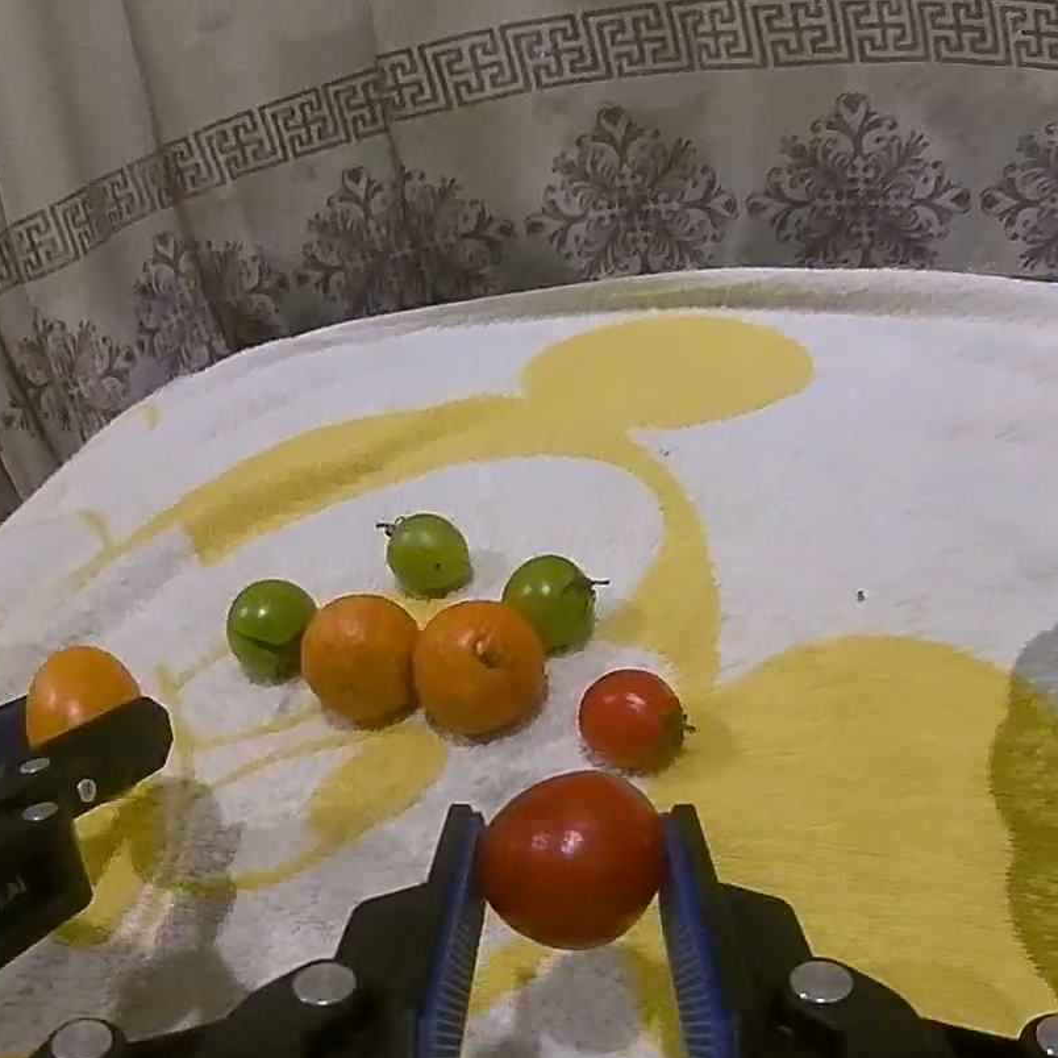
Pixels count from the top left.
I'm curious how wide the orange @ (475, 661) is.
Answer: 3.8 cm
